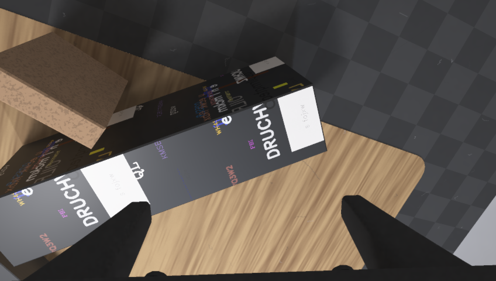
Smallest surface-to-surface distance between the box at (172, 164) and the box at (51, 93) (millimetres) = 10
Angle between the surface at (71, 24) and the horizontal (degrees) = 0
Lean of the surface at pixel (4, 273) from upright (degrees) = 90
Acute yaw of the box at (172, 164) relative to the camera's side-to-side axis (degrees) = 17
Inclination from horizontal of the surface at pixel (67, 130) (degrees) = 0
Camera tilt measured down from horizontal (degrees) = 63
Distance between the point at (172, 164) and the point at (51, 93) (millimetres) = 63
